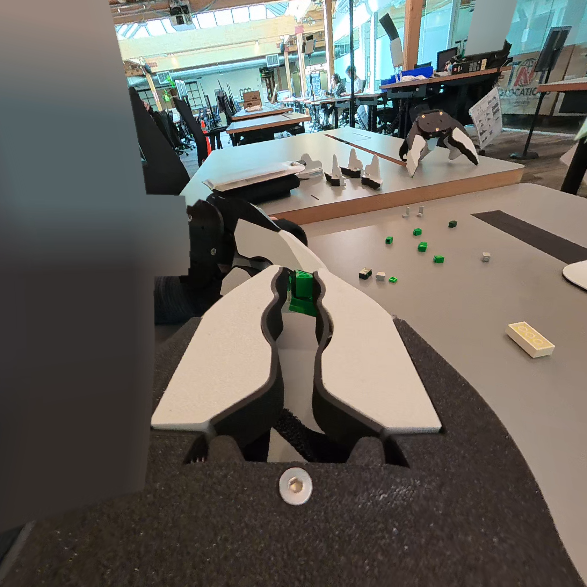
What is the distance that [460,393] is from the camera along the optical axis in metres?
0.070

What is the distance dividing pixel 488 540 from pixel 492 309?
301 millimetres

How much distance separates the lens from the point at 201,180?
89.2 centimetres

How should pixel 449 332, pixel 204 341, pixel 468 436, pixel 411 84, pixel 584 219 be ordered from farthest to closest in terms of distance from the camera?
pixel 411 84 → pixel 584 219 → pixel 449 332 → pixel 204 341 → pixel 468 436

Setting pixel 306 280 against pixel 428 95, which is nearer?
pixel 306 280

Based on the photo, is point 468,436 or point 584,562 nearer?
point 468,436

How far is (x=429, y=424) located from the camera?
63 millimetres

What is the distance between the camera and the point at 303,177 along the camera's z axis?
708 mm

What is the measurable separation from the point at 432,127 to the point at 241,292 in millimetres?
685

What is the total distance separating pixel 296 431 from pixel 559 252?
0.393 metres

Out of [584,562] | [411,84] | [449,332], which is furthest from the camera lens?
[411,84]

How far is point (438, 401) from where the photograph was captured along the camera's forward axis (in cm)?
6.8

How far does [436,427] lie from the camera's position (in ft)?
0.205

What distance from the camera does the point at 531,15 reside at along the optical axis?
368.8 cm

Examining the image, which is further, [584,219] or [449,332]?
[584,219]

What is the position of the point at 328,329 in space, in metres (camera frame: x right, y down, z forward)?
(0.011, 0.012, 0.091)

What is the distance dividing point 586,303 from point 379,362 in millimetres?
332

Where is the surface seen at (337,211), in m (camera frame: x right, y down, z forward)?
(0.083, -0.159, 0.543)

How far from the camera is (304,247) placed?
0.657 feet

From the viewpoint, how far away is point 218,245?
9.04 inches

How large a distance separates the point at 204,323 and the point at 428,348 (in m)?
0.070

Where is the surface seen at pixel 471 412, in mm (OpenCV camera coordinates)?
(42, 28, 66)

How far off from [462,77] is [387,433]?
3.351 metres
